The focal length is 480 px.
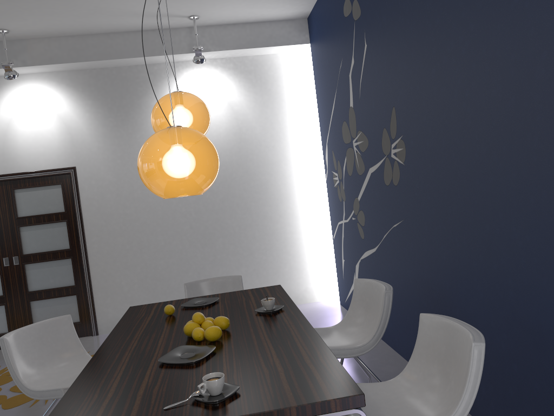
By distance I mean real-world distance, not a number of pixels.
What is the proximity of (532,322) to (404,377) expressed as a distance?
65 centimetres

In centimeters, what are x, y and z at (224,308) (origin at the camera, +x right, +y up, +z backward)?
(-34, -65, -311)

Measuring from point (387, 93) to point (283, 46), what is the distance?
2562mm

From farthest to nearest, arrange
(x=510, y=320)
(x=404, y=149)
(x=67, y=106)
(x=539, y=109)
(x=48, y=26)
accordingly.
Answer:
(x=67, y=106)
(x=48, y=26)
(x=404, y=149)
(x=510, y=320)
(x=539, y=109)

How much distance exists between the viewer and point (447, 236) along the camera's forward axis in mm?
2950

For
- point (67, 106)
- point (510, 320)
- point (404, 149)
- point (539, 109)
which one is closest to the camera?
point (539, 109)

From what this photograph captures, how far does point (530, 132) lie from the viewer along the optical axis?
6.82 ft

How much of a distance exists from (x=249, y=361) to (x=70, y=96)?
478 cm

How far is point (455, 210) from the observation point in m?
2.81

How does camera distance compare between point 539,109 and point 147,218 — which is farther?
point 147,218

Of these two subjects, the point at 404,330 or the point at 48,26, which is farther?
the point at 48,26

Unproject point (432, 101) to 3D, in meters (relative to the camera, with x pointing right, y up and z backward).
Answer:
(0.95, 0.65, -2.92)

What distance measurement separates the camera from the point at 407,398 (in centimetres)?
225

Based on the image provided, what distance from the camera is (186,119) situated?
2769mm

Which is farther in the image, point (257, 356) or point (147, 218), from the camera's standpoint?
point (147, 218)

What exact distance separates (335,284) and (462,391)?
4288 mm

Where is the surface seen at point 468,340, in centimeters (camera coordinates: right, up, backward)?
(81, -56, -202)

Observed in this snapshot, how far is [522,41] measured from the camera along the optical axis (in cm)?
205

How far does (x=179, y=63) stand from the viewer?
19.3ft

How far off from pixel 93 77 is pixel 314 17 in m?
2.71

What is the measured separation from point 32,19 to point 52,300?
318 centimetres

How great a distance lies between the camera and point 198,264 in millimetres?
5983

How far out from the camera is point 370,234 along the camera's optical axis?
441cm
